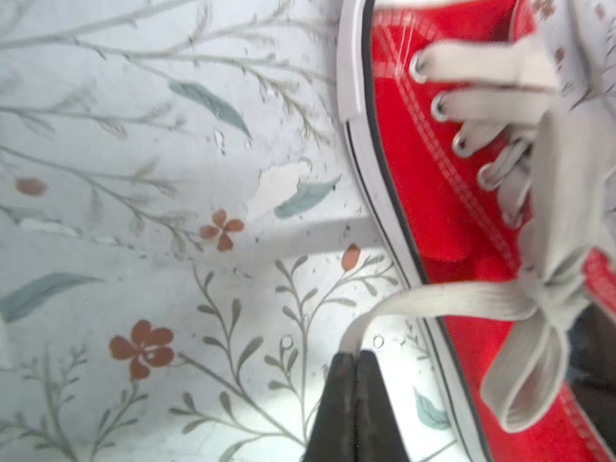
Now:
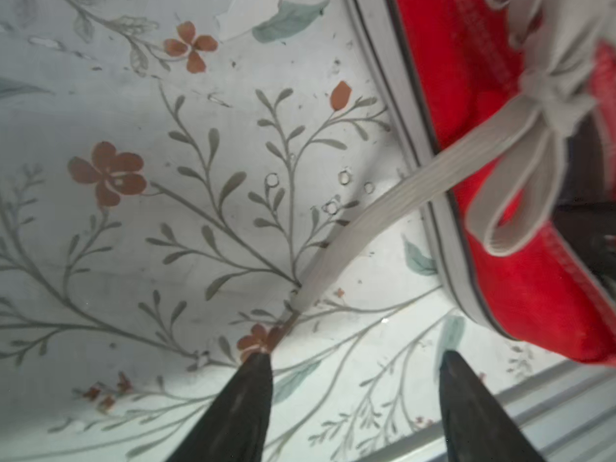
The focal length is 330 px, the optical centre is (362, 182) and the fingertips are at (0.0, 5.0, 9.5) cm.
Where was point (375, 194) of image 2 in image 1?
[384, 347]
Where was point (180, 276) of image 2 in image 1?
[196, 446]
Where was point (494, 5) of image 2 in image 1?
[485, 187]
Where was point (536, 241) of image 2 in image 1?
[553, 411]
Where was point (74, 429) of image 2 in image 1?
out of view
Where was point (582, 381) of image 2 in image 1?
out of view
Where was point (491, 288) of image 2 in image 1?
out of view
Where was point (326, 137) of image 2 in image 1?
[337, 296]
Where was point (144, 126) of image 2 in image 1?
[177, 302]
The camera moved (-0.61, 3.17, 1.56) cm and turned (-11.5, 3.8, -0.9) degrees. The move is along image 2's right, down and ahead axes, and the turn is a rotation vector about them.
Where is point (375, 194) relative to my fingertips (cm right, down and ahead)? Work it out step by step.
Match in image 1: (384, 347)
Lens distortion: small, but non-square pixels can throw off triangulation
Estimated depth ~ 13.3 cm
Right of the camera = (x - centre x) * depth / focal length = (375 - 362) * 13.3 / 330 = 0.5 cm
Down from the camera = (y - centre y) * depth / focal length = (194 - 182) * 13.3 / 330 = 0.5 cm
Offset = (right, down, depth) - fingertips = (0.5, 0.5, 13.3) - (0.0, 5.0, 9.5) = (0.5, -4.5, 3.8) cm
If I closed now, would that point be between the fingertips? no
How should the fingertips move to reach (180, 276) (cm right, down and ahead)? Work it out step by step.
Match in image 1: (196, 446)
Lens distortion: small, but non-square pixels can throw off triangulation
Estimated depth ~ 11.1 cm
Right of the camera ~ -6.1 cm
Down from the camera ~ 3.0 cm
Offset = (right, down, depth) - fingertips = (-6.1, 3.0, 11.1) - (0.0, 5.0, 9.5) = (-6.1, -2.0, 1.6) cm
If I closed now, would that point be between the fingertips? no
